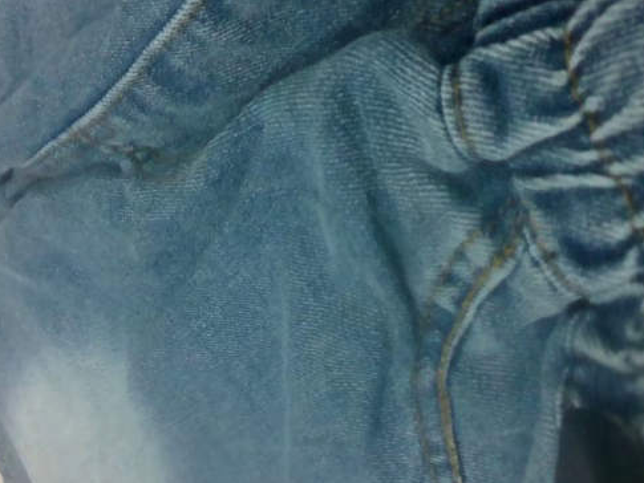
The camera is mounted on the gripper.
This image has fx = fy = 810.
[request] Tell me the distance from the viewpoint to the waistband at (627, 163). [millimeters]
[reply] It's about 114 mm away.
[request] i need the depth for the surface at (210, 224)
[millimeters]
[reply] Depth: 214 mm.
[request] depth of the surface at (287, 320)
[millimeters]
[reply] It's 197 mm away.
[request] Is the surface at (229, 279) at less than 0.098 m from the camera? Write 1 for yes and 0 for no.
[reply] 0
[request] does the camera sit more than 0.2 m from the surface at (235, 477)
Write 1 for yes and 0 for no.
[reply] 1
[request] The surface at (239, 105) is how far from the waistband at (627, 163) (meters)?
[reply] I'd say 0.102 m.
